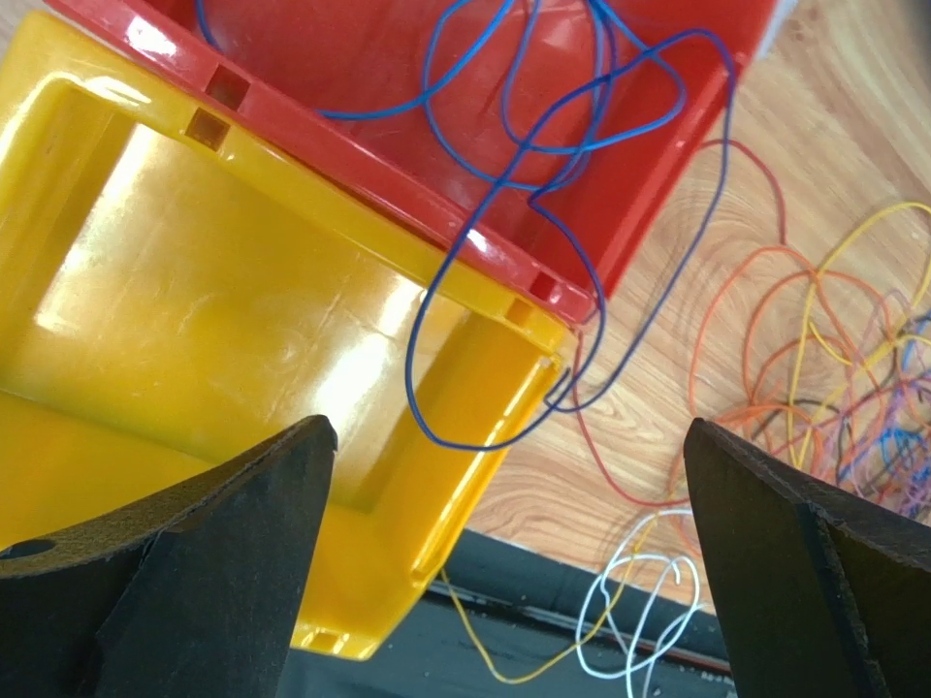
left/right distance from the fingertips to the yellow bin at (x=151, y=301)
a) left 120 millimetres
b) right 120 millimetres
a
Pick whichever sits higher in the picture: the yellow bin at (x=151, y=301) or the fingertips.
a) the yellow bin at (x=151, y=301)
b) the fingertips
a
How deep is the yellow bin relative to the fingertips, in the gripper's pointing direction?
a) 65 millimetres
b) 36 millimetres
a
